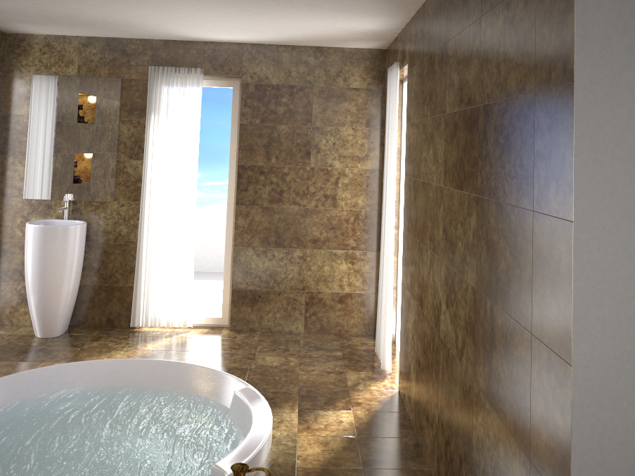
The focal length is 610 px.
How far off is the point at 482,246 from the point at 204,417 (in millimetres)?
2043

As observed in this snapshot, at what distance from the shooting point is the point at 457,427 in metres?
2.77

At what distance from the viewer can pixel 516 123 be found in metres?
1.94

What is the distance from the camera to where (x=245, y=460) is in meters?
2.95

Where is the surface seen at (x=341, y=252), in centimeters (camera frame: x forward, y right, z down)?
(544, 21, 12)

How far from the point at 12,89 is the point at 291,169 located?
99.5 inches

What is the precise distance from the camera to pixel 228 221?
5.48 meters

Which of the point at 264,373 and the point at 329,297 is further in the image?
the point at 329,297

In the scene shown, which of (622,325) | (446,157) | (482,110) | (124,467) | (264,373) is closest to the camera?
(622,325)

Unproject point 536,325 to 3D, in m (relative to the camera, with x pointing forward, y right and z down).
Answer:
(1.84, 0.63, 0.25)

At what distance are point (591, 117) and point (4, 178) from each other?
5.08 metres

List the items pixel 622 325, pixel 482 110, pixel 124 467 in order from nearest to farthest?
pixel 622 325
pixel 482 110
pixel 124 467

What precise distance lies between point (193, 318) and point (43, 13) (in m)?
2.82

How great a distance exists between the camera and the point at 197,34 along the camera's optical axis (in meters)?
4.81

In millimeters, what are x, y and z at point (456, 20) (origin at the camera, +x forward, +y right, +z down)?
(2703, 652, -1007)

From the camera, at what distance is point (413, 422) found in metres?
3.81

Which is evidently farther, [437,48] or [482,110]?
[437,48]

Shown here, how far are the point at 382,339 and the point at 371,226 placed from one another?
3.45 ft

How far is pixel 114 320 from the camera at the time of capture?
548cm

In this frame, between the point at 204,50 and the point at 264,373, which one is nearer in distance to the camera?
the point at 264,373

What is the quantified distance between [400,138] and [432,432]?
8.38ft

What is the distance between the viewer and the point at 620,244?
1.57m

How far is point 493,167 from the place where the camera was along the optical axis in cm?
220
